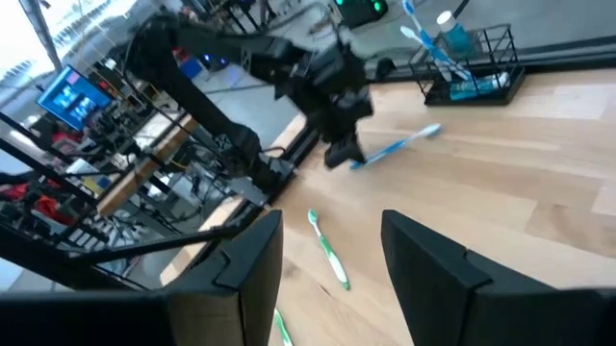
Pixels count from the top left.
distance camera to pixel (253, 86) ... 454 cm.
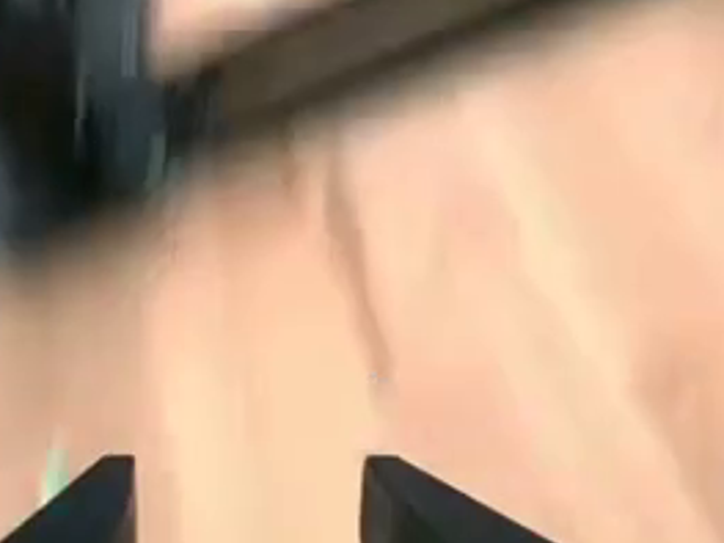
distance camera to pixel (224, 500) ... 38 cm.
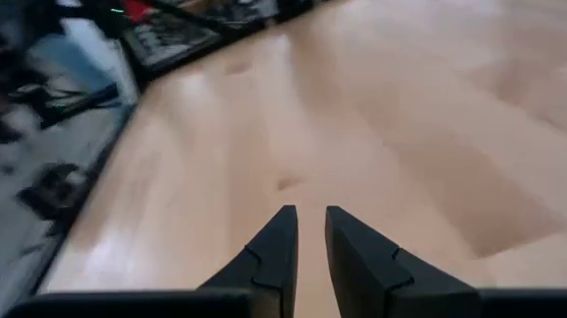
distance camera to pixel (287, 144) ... 32 cm.
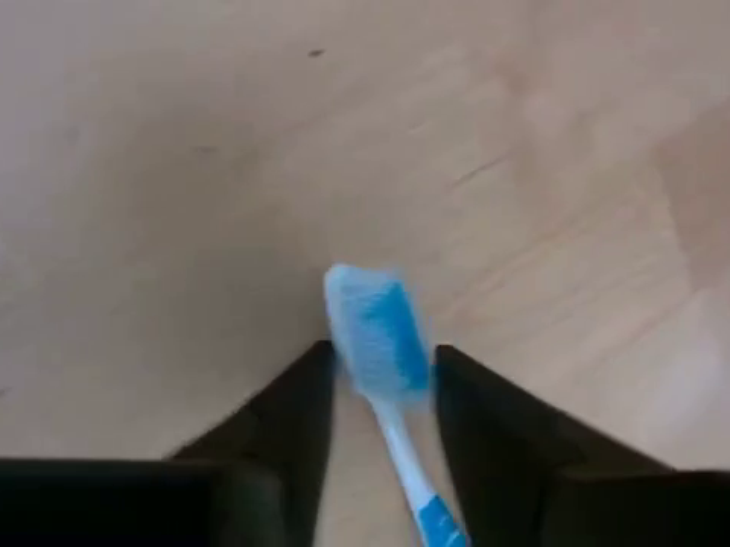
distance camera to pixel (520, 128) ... 10 cm.
